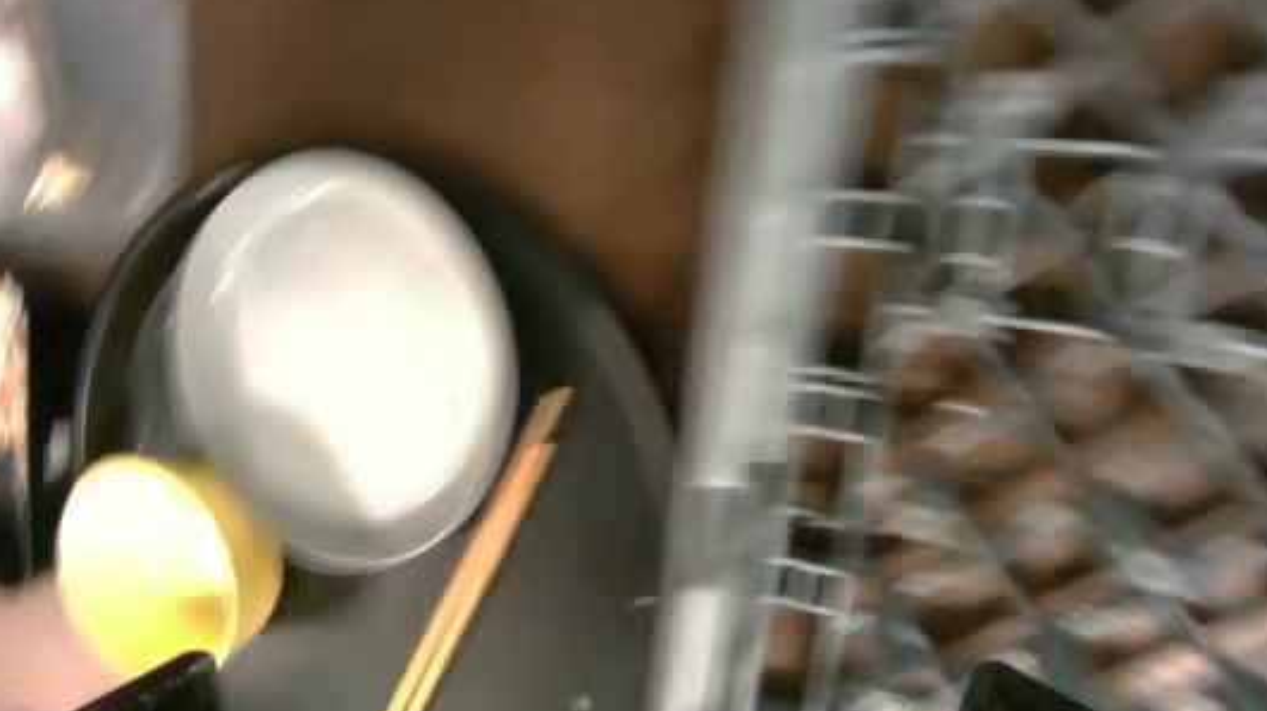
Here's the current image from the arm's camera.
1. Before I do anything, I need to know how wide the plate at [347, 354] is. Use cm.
Approx. 18.9 centimeters.
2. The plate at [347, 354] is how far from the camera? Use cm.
Approx. 37.3 centimeters.
